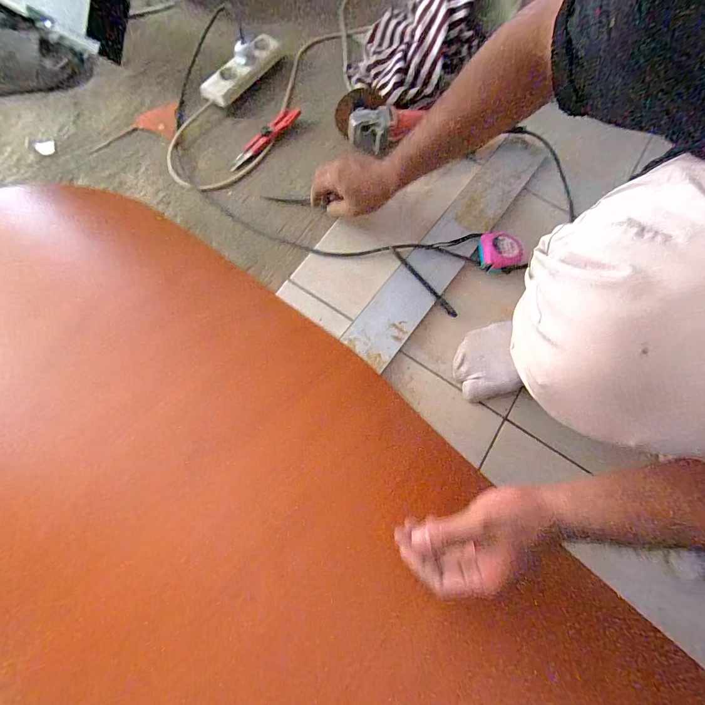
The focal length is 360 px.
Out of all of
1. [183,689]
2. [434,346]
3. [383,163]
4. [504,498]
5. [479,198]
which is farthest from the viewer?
[479,198]

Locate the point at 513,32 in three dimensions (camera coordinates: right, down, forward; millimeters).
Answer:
(159, -315, 353)

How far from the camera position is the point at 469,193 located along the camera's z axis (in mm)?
627

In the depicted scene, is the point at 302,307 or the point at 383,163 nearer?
the point at 383,163

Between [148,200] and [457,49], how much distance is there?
2.070 ft

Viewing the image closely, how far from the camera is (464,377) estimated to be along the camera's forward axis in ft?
1.730

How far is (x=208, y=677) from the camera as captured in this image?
14.57 inches

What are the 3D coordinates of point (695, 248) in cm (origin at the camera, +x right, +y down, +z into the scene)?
(16.1, -4.9, 16.8)

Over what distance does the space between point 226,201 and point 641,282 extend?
0.632 m

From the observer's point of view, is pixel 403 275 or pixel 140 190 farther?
pixel 140 190

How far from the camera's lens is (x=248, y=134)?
699mm

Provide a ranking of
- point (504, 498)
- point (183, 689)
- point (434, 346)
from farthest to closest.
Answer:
1. point (434, 346)
2. point (183, 689)
3. point (504, 498)

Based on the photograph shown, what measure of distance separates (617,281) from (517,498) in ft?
0.687

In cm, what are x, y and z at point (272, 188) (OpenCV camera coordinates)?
(-14.5, -29.7, 64.9)

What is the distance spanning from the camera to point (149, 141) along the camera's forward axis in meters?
0.659

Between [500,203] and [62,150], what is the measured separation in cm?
79.7

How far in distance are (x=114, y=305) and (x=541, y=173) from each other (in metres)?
0.736

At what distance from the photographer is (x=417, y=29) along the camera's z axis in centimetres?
65.1

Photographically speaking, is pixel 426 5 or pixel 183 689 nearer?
pixel 183 689

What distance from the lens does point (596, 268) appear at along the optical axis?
0.189 meters

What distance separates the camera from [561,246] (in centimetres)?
21.8

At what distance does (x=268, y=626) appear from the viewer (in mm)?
411

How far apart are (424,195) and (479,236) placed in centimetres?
12.5
